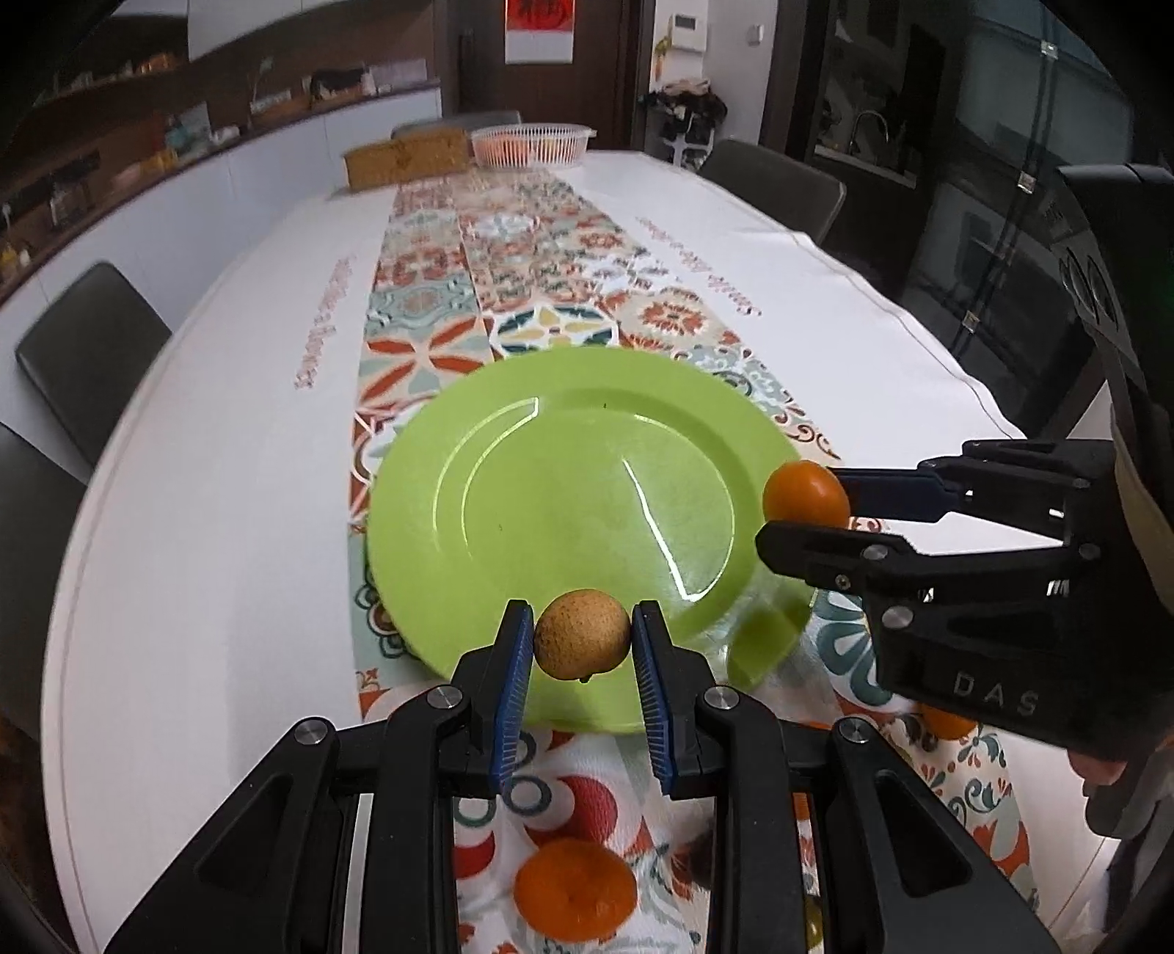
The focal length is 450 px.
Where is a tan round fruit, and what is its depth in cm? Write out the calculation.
Pixel: (585, 630)
Endpoints: (582, 589), (582, 679)
Apparent span = 679 - 589 = 90 px
True span ≈ 2.4 cm
Depth = focal length · true span / apparent span = 450 · 2.4 / 90 = 12.0 cm
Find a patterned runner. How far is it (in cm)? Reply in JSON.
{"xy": [495, 266], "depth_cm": 39.8}
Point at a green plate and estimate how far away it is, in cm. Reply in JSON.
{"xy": [617, 472], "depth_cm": 23.2}
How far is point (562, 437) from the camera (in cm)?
24.5
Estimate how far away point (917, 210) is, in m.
0.966
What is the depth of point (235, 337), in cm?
33.9
